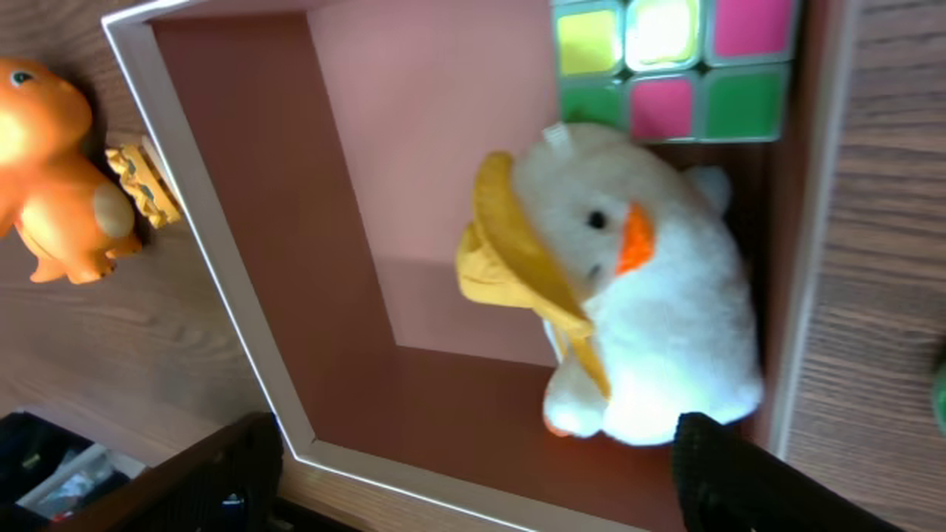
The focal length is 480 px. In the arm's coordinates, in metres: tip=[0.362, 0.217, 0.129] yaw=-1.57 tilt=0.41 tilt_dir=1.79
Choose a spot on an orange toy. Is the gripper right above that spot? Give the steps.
Orange toy: pixel (67, 209)
Where the gripper would land: (594, 201)
Error right in the image: about -0.316 m
Error up in the image: about -0.040 m
Image right, in the arm's axes = (cos(yaw), sin(yaw)) = (cos(-1.57), sin(-1.57)) = (0.001, -1.000)
Image up, in the arm's axes = (-sin(yaw), cos(yaw)) = (1.000, 0.001)
Move = error right * image right + error up * image up = -0.316 * (0.001, -1.000) + (-0.040) * (1.000, 0.001) = (-0.040, 0.316) m
Goal = tip + move = (0.362, 0.217) + (-0.040, 0.316) = (0.322, 0.533) m
Length of the move = sqrt((-0.040)^2 + 0.316^2) = 0.319 m
Lined up (within 0.02 m)? 0.319 >= 0.02, so no
